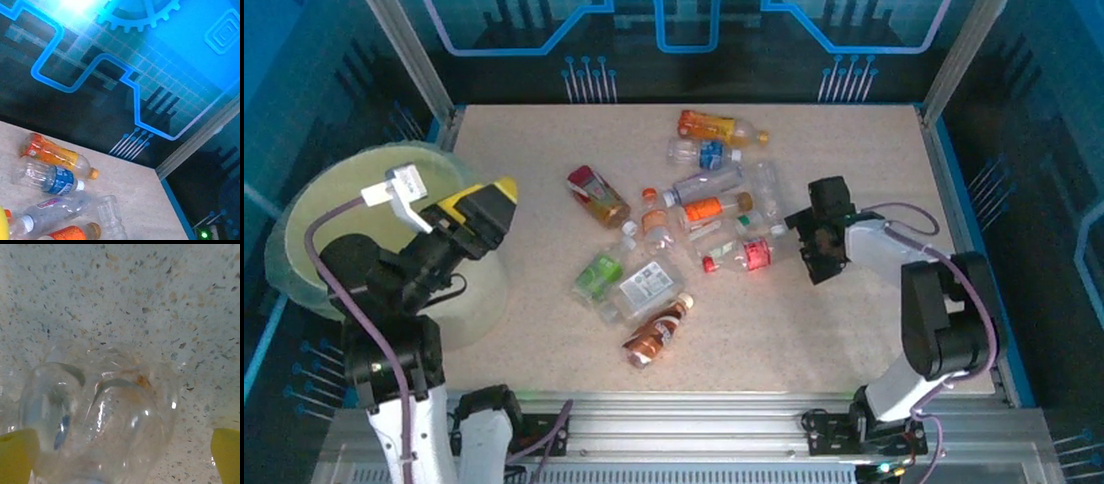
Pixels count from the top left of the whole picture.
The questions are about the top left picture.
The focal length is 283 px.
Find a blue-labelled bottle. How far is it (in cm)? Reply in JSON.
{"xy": [58, 180], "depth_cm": 61.9}
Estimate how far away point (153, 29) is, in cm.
71.5
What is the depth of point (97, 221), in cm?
69.2
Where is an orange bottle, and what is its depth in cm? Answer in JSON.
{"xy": [54, 154], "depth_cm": 67.5}
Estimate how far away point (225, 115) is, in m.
1.032
